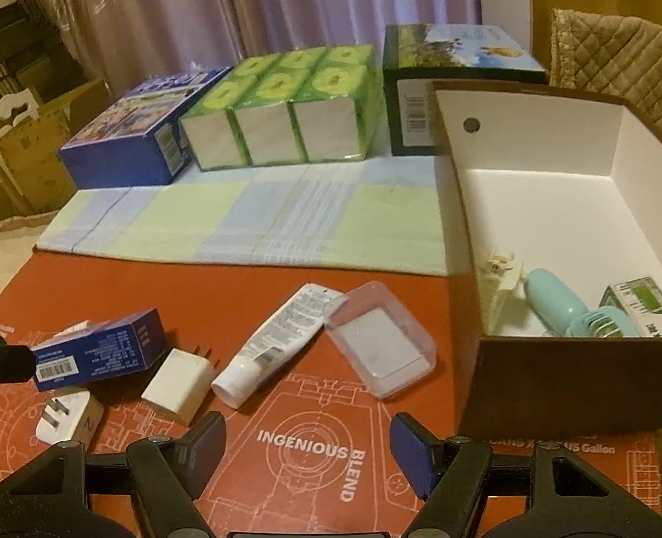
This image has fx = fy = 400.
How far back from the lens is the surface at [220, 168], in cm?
57.4 cm, roughly.

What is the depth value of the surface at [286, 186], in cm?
Looks like 51.1 cm.

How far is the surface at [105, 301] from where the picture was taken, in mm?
The surface at [105, 301] sits about 416 mm away.

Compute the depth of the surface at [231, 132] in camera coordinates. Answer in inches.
That's 20.7 in.

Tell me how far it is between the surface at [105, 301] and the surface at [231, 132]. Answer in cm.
They're about 27.4 cm apart.

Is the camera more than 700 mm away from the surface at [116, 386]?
No

